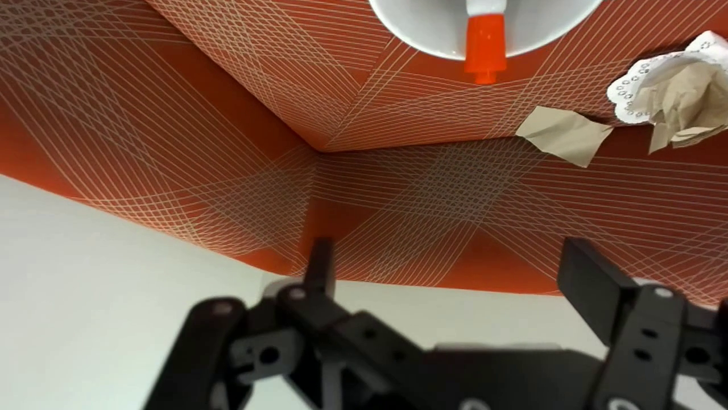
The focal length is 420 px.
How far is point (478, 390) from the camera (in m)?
0.075
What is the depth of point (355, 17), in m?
0.689
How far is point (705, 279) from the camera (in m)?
0.770
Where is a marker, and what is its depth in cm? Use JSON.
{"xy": [485, 42], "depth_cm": 21.1}
